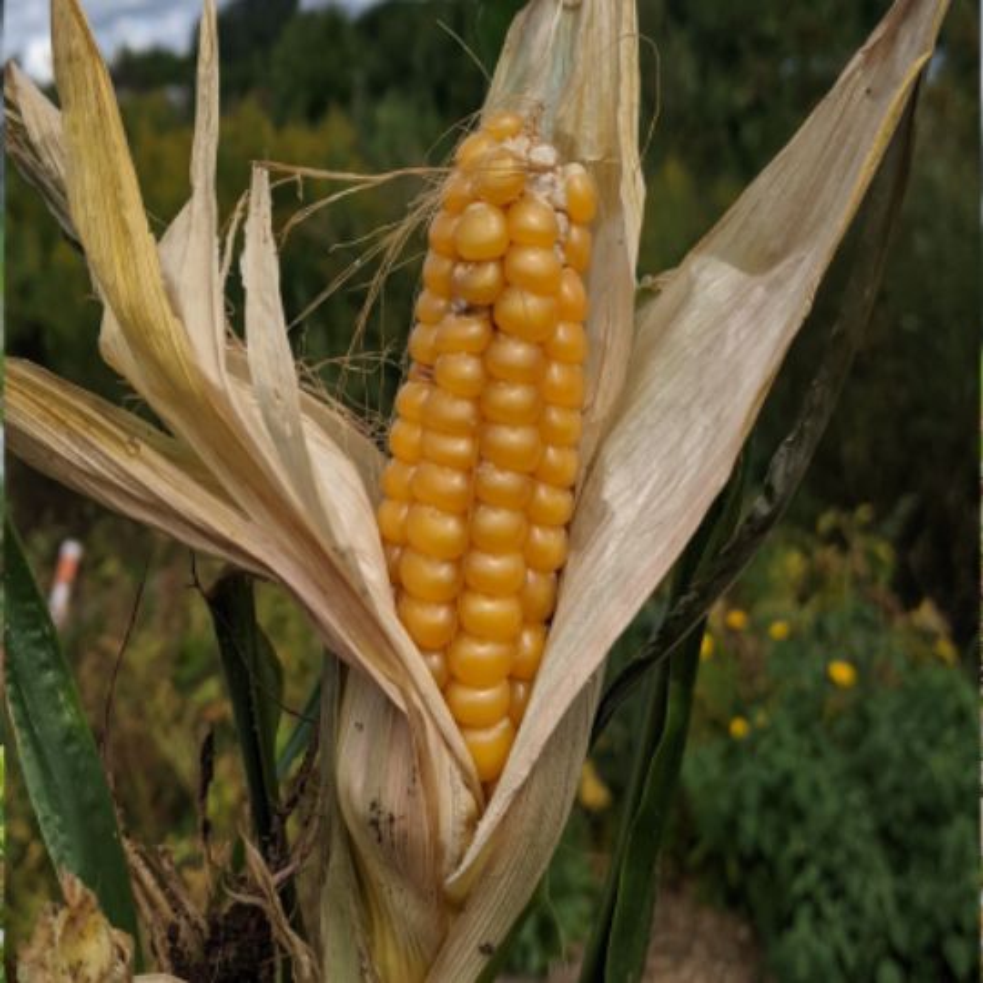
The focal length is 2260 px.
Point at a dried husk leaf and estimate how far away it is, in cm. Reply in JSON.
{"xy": [124, 465], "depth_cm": 50.5}
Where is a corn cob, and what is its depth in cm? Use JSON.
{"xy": [492, 425], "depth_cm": 48.5}
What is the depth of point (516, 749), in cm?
48.4
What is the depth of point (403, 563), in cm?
49.2
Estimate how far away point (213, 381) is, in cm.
48.5
